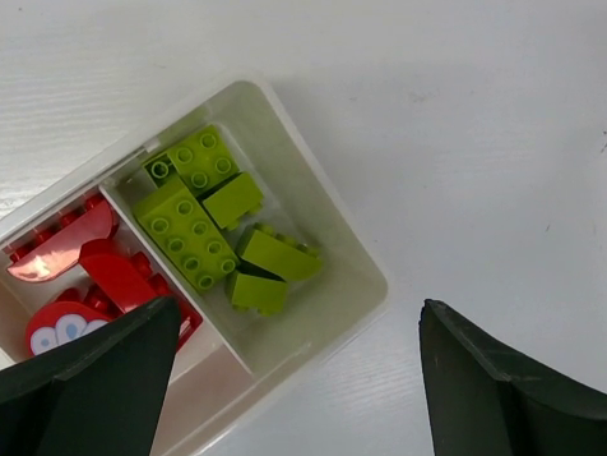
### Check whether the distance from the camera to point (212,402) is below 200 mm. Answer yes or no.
no

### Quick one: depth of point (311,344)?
263 mm

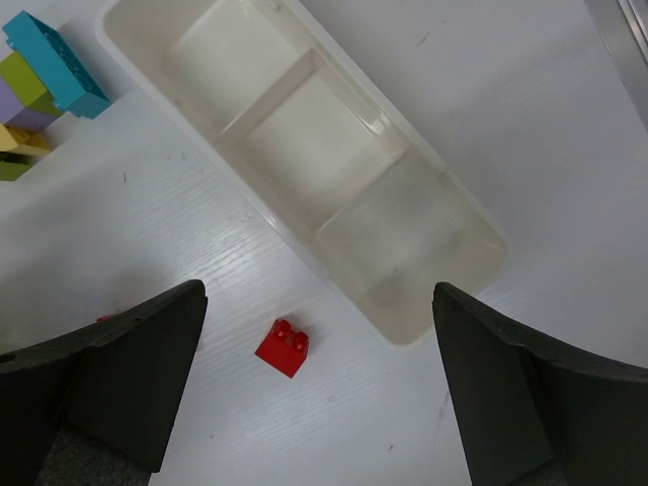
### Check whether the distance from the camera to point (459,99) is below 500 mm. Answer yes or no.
yes

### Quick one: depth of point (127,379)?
95 mm

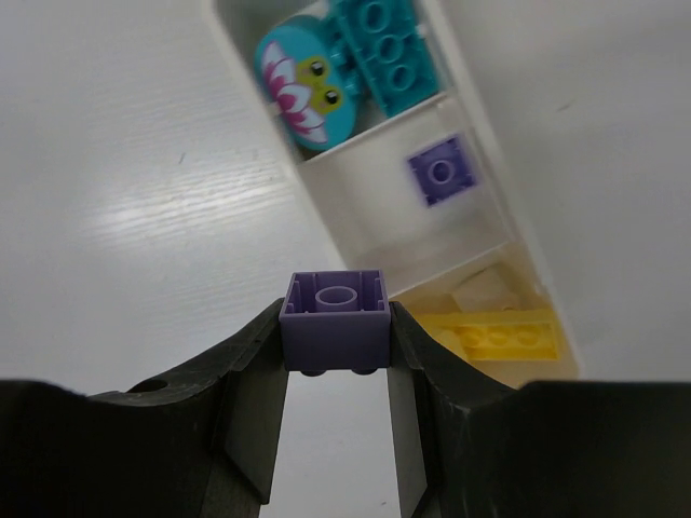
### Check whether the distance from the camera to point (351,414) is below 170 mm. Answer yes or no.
no

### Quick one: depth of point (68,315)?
294 mm

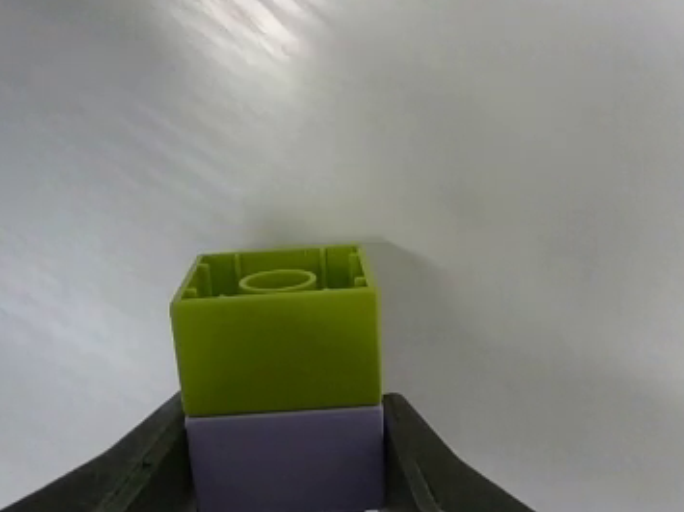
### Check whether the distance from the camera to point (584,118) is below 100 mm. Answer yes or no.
no

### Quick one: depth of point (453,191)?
156 mm

